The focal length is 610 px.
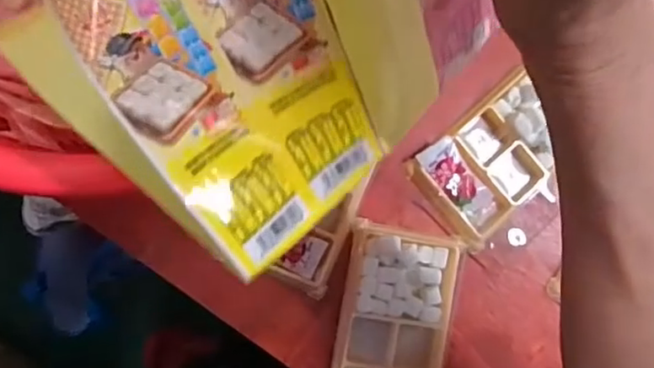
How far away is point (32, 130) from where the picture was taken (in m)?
0.321

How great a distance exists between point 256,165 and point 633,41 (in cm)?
14.4

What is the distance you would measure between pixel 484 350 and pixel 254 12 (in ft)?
0.995

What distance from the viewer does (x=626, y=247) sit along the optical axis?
0.779ft

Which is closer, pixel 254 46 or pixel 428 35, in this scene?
pixel 254 46

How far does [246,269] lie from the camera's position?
9.83 inches

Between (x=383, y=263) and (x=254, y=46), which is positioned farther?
(x=383, y=263)

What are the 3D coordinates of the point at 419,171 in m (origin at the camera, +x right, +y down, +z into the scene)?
(0.063, -0.007, 0.420)

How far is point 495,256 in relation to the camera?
1.390ft

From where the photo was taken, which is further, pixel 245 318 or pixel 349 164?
pixel 245 318

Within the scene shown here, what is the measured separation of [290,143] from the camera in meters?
0.257

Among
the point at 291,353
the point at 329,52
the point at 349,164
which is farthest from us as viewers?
the point at 291,353

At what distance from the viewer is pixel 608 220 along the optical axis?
235 millimetres

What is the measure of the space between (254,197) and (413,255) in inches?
7.18

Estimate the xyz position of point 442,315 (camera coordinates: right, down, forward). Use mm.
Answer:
(81, 91, 416)

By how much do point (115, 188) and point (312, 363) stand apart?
18.4 centimetres

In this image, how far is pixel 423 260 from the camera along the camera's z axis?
0.413 metres

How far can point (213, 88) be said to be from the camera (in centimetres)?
23.1

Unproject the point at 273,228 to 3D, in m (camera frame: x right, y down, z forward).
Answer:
(-0.022, 0.019, 0.257)

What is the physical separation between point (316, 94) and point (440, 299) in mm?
217

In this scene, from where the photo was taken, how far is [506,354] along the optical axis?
0.427 m

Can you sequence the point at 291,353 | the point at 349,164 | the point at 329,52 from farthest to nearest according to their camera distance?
the point at 291,353
the point at 349,164
the point at 329,52
